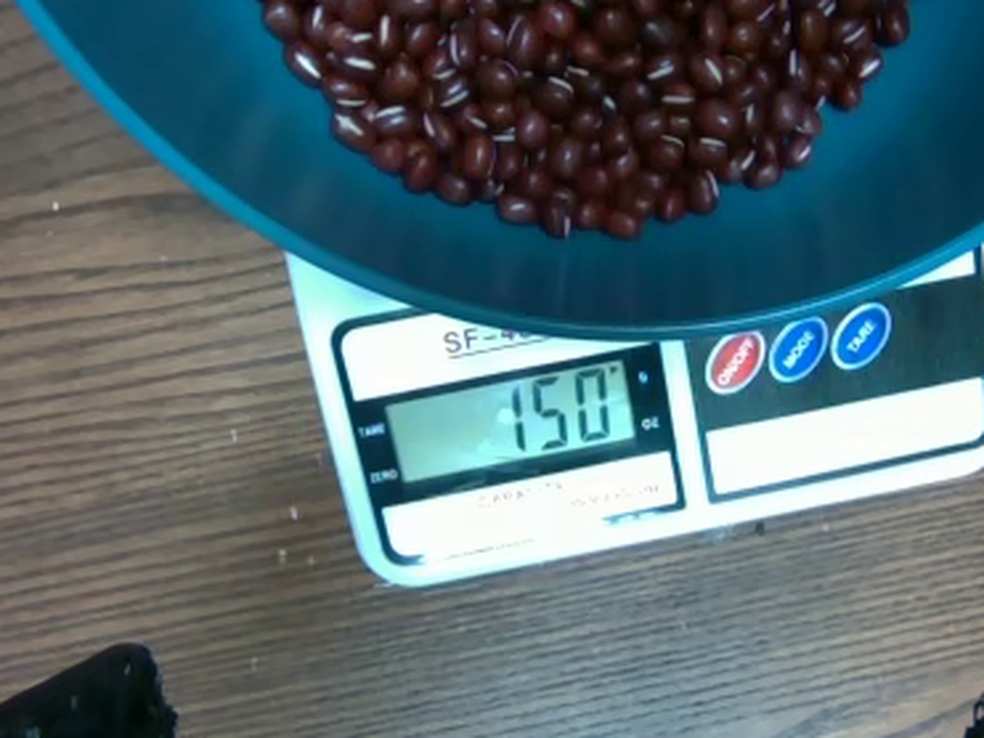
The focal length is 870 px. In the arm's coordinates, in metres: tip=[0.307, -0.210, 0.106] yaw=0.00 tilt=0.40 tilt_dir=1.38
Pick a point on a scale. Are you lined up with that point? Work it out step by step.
Scale: pixel (531, 447)
Spot straight below the gripper: (553, 513)
Error right in the image ≈ -0.005 m
Error up in the image ≈ 0.015 m
Image right, in the arm's axes = (cos(yaw), sin(yaw)) = (cos(0.00), sin(0.00)) = (1.000, 0.000)
Image up, in the arm's axes = (-sin(yaw), cos(yaw)) = (0.000, 1.000)
Move = error right · image right + error up · image up = -0.005 · (1.000, 0.000) + 0.015 · (0.000, 1.000) = (-0.005, 0.015) m
New position = tip + move = (0.307, -0.210) + (-0.005, 0.015) = (0.302, -0.195) m
Length of the move = √((-0.005)² + 0.015²) = 0.016 m
Lined up (within 0.02 m)? 0.016 < 0.02, so yes
